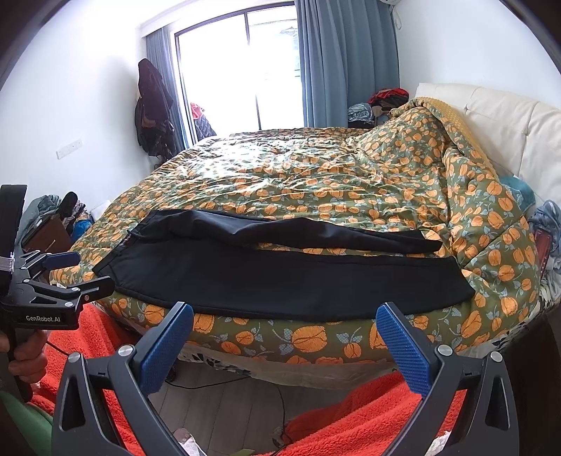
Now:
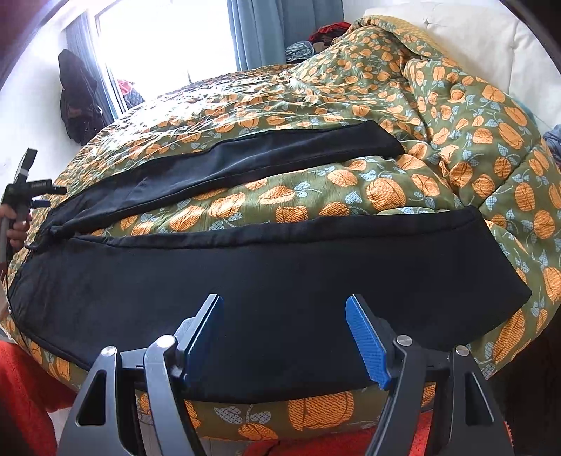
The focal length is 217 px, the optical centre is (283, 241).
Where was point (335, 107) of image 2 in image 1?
[392, 189]
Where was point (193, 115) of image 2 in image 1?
[283, 168]
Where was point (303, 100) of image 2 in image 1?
[369, 177]
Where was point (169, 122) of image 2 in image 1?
[263, 169]
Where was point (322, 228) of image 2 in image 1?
[385, 266]
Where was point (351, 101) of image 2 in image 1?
[403, 183]
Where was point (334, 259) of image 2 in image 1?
[389, 279]
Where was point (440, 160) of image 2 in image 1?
[450, 236]
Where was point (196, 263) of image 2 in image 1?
[327, 273]
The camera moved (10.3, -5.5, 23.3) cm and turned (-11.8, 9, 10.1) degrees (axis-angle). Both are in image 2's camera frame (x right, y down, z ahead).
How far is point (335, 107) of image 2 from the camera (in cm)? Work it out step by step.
Same point in image 1: (392, 189)
Lens distortion: too large to triangulate
Depth: about 43.6 cm
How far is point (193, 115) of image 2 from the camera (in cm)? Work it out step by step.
Same point in image 1: (283, 168)
Lens distortion: too large to triangulate
Depth: about 62.2 cm
